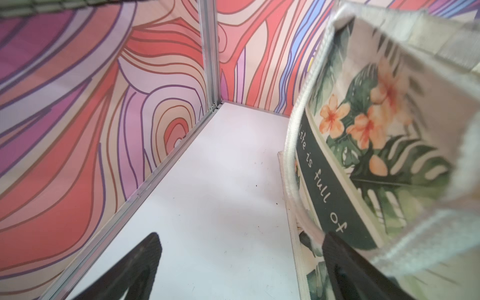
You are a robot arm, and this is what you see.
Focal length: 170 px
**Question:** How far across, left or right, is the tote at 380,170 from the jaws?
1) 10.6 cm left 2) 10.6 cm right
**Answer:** 2

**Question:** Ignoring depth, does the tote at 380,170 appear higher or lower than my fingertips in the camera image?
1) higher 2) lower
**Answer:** 1

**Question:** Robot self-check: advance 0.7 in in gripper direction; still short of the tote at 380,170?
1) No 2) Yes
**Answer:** 2

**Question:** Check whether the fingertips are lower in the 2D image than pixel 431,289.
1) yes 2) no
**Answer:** 2

